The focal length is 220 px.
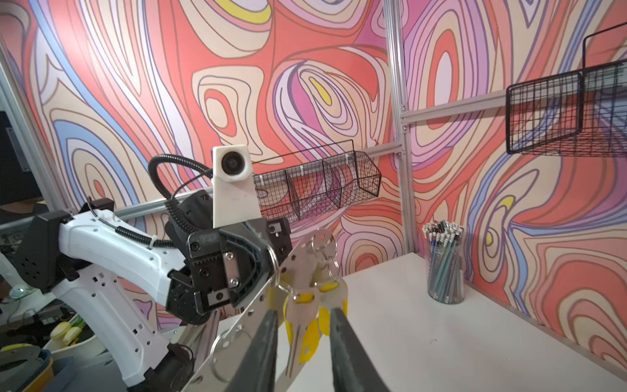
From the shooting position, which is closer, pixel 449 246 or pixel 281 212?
pixel 449 246

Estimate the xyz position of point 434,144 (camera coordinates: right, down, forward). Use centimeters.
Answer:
(40.9, -14.6, 66.8)

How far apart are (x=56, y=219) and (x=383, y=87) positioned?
0.843 metres

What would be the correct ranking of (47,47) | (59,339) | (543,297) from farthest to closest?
(59,339), (47,47), (543,297)

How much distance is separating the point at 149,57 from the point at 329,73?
0.507 m

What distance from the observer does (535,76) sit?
42.3 cm

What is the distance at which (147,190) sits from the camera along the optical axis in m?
0.630

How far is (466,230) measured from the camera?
0.626 m

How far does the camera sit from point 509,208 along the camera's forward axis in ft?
1.668

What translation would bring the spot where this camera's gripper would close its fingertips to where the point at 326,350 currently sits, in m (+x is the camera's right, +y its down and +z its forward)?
(0.061, 0.288, 0.416)

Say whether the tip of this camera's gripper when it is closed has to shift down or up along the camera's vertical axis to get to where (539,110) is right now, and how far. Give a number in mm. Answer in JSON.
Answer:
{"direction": "up", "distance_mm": 204}

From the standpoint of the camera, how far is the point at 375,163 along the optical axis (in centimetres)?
77.3

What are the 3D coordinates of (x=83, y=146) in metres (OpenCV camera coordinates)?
(-0.579, -0.122, 0.583)

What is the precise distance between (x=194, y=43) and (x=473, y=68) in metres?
0.719

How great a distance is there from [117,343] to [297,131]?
611 millimetres

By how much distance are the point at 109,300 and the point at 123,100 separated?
48.9 centimetres

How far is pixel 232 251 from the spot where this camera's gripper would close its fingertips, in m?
0.113

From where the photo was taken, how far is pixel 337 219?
77.9 cm

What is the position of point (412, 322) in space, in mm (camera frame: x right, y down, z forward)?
(271, 290, 532)

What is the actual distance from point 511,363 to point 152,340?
659 mm

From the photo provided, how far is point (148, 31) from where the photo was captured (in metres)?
0.575

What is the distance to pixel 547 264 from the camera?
45.9 cm

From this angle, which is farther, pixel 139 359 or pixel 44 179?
pixel 44 179

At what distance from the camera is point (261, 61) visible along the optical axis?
0.646 metres

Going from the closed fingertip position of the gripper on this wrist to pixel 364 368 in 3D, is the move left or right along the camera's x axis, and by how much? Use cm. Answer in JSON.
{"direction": "right", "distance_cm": 1.9}

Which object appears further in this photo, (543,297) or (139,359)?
(543,297)

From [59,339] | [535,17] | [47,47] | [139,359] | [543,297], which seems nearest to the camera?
[139,359]
